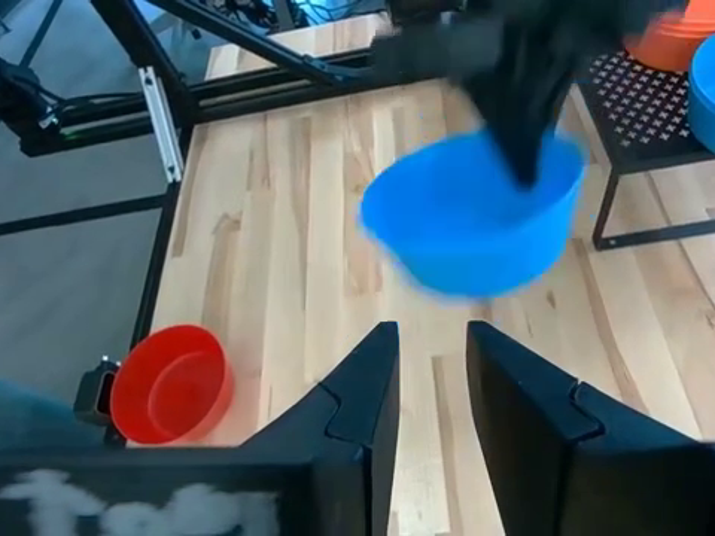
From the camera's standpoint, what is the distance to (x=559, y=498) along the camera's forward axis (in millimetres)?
63

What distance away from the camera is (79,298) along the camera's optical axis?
176.5 cm

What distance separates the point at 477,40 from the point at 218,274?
45.6 centimetres

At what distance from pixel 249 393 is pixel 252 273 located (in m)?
0.145

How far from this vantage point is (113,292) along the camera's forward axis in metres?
1.738

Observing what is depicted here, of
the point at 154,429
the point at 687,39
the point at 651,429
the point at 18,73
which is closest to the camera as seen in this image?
the point at 651,429

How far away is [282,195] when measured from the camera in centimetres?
63.4

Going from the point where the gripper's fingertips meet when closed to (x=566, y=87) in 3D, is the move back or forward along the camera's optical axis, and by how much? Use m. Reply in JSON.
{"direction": "forward", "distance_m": 0.155}

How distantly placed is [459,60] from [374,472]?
186 mm

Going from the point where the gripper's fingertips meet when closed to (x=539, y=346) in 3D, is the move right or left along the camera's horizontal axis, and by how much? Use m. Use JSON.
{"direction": "right", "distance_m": 0.157}

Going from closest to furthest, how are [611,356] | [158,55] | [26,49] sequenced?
[611,356], [158,55], [26,49]

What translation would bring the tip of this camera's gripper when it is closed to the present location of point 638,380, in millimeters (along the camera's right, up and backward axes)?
(234, -84, -310)

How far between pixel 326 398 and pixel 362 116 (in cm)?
64.7

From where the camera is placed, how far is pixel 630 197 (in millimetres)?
511

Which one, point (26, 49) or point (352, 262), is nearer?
point (352, 262)

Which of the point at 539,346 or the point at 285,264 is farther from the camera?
the point at 285,264

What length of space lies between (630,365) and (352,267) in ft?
0.985

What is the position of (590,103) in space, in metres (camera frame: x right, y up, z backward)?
(0.209, 0.148, -0.417)

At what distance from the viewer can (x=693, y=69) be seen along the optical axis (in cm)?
34.1

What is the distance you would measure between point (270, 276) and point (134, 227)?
1502 mm

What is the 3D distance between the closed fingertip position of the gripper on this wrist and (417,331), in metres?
0.392

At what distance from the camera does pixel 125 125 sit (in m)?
0.772

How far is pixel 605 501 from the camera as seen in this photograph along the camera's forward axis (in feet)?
0.169

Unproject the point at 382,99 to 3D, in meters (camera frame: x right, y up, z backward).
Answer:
(0.036, 0.240, -0.687)

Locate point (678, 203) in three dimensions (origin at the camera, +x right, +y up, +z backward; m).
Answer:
(0.346, 0.070, -0.493)

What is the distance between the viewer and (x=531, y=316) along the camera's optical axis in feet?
1.554
